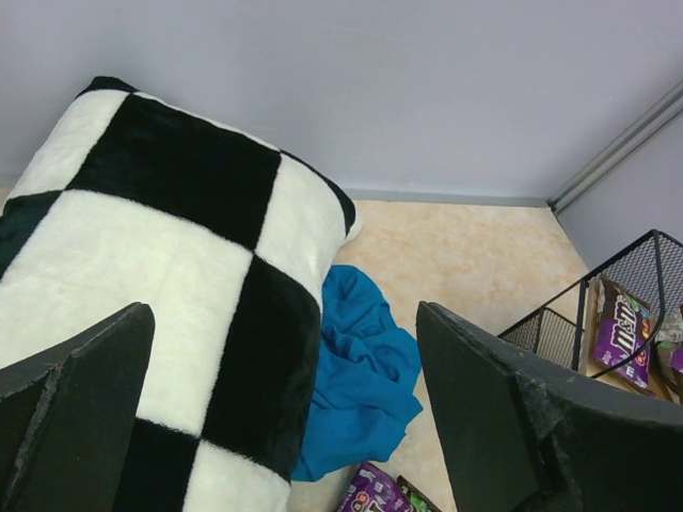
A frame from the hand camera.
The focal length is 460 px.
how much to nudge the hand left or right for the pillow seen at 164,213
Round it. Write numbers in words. left four inches
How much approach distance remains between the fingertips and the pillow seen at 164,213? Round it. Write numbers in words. seven inches
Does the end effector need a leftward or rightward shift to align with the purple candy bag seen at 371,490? right
